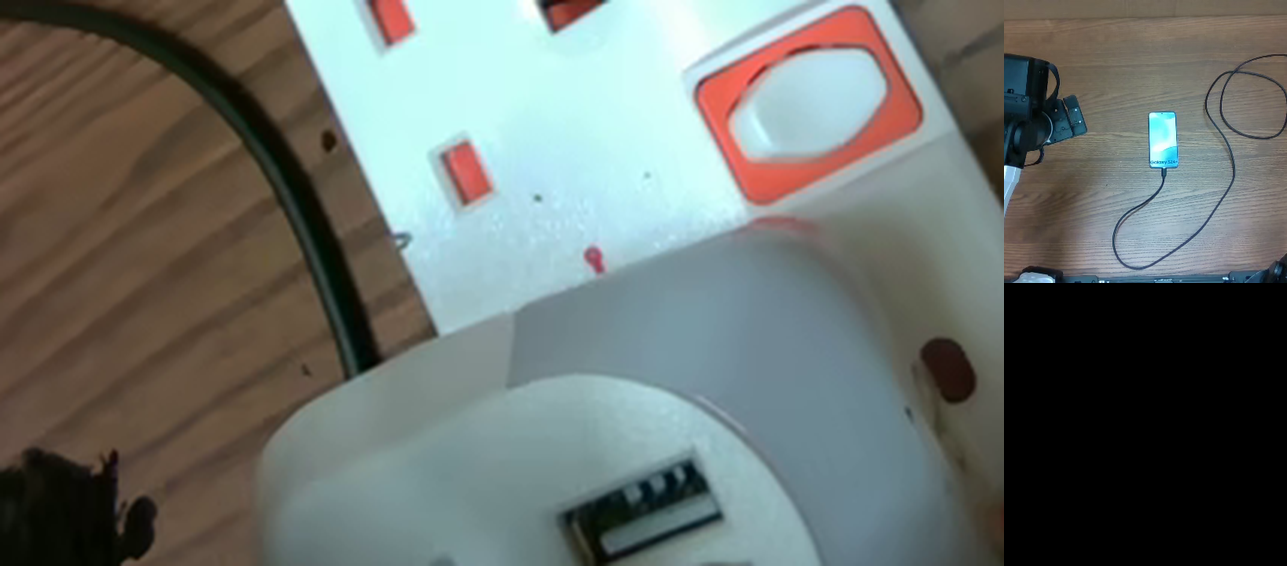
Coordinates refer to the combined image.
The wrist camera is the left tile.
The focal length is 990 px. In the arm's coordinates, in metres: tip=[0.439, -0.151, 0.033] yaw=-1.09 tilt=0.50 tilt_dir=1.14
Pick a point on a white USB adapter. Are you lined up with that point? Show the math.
White USB adapter: at (545, 446)
Spot straight below the gripper: (591, 514)
Error right in the image ~ 0.001 m
Error up in the image ~ 0.012 m
Image right, in the arm's axes = (cos(yaw), sin(yaw)) = (cos(-1.09), sin(-1.09)) = (0.462, -0.887)
Image up, in the arm's axes = (-sin(yaw), cos(yaw)) = (0.887, 0.462)
Move = error right * image right + error up * image up = 0.001 * (0.462, -0.887) + 0.012 * (0.887, 0.462) = (0.011, 0.005) m
Target = tip + move = (0.439, -0.151) + (0.011, 0.005) = (0.450, -0.146) m
Distance to move = sqrt(0.011**2 + 0.005**2) = 0.012 m
Lined up (within 0.02 m)? 0.012 < 0.02, so yes
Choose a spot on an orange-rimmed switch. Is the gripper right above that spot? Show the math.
Orange-rimmed switch: at (811, 104)
Spot straight below the gripper: (591, 514)
Error right in the image ~ 0.018 m
Error up in the image ~ 0.040 m
Image right, in the arm's axes = (cos(yaw), sin(yaw)) = (cos(-1.09), sin(-1.09)) = (0.462, -0.887)
Image up, in the arm's axes = (-sin(yaw), cos(yaw)) = (0.887, 0.462)
Move = error right * image right + error up * image up = 0.018 * (0.462, -0.887) + 0.040 * (0.887, 0.462) = (0.044, 0.003) m
Target = tip + move = (0.439, -0.151) + (0.044, 0.003) = (0.483, -0.148) m
Distance to move = sqrt(0.044**2 + 0.003**2) = 0.044 m
Lined up (within 0.02 m)? 0.044 >= 0.02, so no
